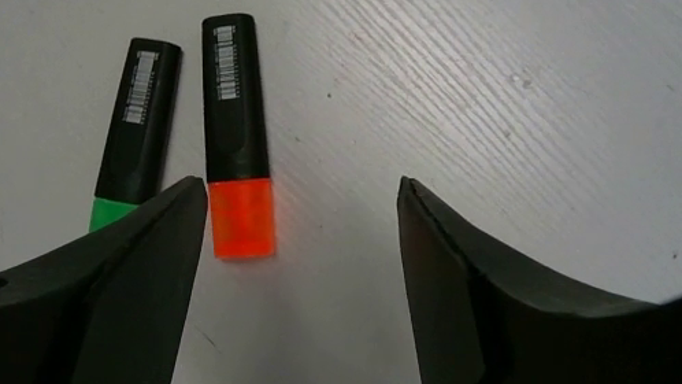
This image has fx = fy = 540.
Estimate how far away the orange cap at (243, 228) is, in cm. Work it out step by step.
True span ≈ 3.2 cm
Edge pixels: (239, 179), (246, 257)
Span in the image = √((246 - 239)² + (257 - 179)²) = 78 px
Distance = focal length × true span / span in the image = 540 × 3.2 / 78 = 22.2 cm
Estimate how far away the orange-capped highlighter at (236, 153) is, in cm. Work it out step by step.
True span ≈ 10.4 cm
Edge pixels: (223, 15), (246, 256)
Span in the image = √((246 - 223)² + (256 - 15)²) = 242 px
Distance = focal length × true span / span in the image = 540 × 10.4 / 242 = 23.2 cm
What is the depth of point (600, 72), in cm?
22.5
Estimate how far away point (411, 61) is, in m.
0.235
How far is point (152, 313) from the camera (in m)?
0.108
